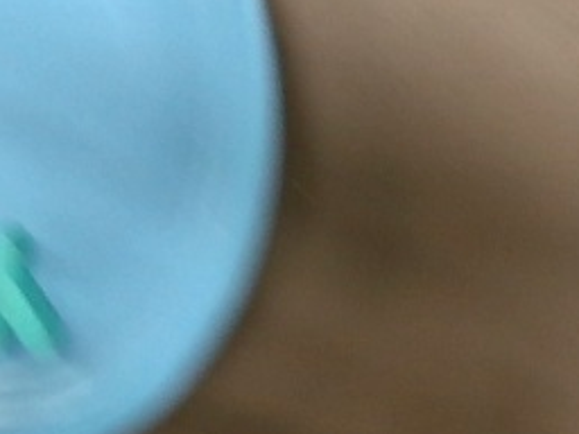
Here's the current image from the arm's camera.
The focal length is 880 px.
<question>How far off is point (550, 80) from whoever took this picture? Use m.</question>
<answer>0.198 metres</answer>
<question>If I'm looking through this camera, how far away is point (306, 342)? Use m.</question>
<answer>0.223 metres</answer>
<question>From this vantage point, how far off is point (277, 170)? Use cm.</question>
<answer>21.3 centimetres</answer>
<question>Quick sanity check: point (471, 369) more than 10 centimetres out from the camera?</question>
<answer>yes</answer>
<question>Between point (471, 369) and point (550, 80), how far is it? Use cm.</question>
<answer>7.3 centimetres</answer>
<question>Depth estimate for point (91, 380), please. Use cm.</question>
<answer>21.9 centimetres</answer>
